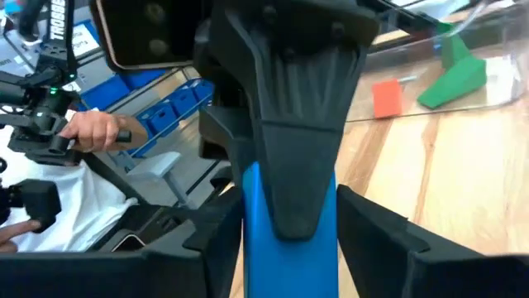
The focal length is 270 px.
<question>Describe the move, relative to the hand, that would put the fingertips at the green block seen at <464, 79>.
A. 19.6 centimeters to the right; 2.8 centimeters up; 19.0 centimeters forward
B. 19.6 centimeters to the left; 2.8 centimeters down; 19.0 centimeters forward
C. 19.6 centimeters to the right; 2.8 centimeters down; 19.0 centimeters forward
D. 19.6 centimeters to the left; 2.8 centimeters up; 19.0 centimeters forward</question>
<answer>A</answer>
